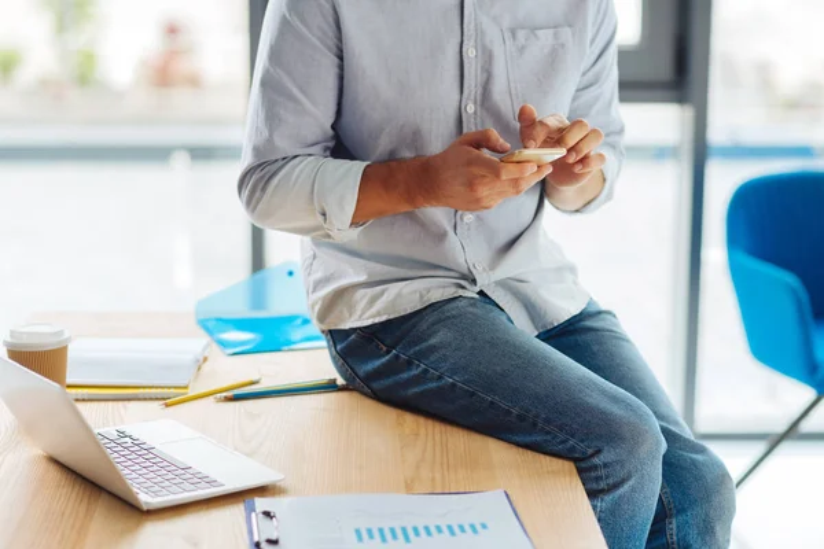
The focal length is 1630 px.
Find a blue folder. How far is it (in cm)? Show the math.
Pixel: (261, 314)
Opposite edges: (198, 319), (308, 310)
Span in the image = √((308 − 198)² + (319 − 310)²) = 110 px
Real span ≈ 18.8 cm
Depth = focal length × real span ÷ span in the image = 1630 × 18.8 ÷ 110 = 278.6 cm
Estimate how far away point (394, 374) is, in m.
2.284
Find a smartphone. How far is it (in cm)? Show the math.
Pixel: (534, 155)
Opposite edges: (501, 158), (565, 154)
Span in the image = √((565 − 501)² + (158 − 154)²) = 64 px
Real span ≈ 8.3 cm
Depth = focal length × real span ÷ span in the image = 1630 × 8.3 ÷ 64 = 211.4 cm
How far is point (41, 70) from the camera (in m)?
3.504
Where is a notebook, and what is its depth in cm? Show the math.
Pixel: (135, 363)
Opposite edges: (69, 365), (205, 358)
Span in the image = √((205 − 69)² + (365 − 358)²) = 136 px
Real span ≈ 20.3 cm
Depth = focal length × real span ÷ span in the image = 1630 × 20.3 ÷ 136 = 243.3 cm
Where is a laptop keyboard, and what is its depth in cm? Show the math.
Pixel: (153, 467)
Opposite edges: (98, 438), (217, 487)
Span in the image = √((217 − 98)² + (487 − 438)²) = 129 px
Real span ≈ 16.0 cm
Depth = focal length × real span ÷ span in the image = 1630 × 16.0 ÷ 129 = 202.2 cm
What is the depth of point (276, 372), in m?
2.461
